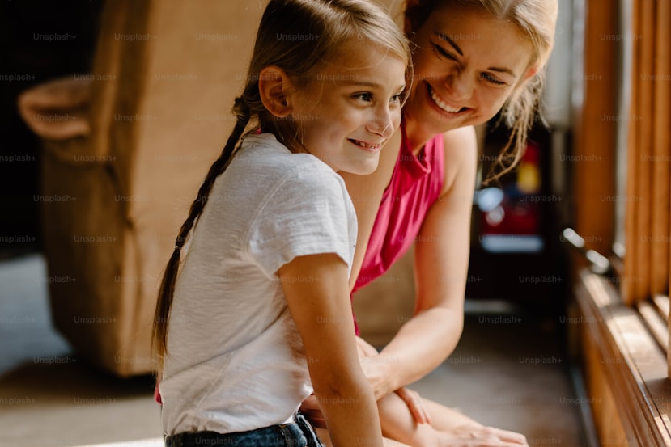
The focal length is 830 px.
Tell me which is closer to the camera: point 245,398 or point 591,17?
point 245,398

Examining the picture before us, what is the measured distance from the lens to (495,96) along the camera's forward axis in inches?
53.8

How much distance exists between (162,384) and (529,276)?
220 centimetres

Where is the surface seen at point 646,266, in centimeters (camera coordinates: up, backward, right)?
(-9, -177, 66)

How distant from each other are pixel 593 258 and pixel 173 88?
1.15m

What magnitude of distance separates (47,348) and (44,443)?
2.80ft

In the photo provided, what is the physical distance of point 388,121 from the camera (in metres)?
1.08

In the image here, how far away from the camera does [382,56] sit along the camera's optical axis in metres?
1.04

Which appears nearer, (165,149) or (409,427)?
(409,427)

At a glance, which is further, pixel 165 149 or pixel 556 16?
pixel 165 149

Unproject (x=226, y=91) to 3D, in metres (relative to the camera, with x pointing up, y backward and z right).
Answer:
(0.34, -2.12, -0.28)

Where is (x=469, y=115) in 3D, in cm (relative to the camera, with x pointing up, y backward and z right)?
(18, -139, 22)

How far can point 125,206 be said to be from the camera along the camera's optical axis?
83.5 inches

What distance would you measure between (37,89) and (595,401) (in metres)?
1.65

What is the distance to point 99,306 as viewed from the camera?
2.24 m

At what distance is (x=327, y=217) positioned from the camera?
3.11 ft

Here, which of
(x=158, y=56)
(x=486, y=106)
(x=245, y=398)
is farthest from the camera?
(x=158, y=56)

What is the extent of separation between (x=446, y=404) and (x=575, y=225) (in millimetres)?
882

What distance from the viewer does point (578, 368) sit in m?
2.44

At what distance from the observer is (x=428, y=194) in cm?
154

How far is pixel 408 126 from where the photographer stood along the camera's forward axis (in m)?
1.44

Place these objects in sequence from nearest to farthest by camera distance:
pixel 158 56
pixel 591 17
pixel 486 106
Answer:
pixel 486 106
pixel 158 56
pixel 591 17

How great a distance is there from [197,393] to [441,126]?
64 centimetres
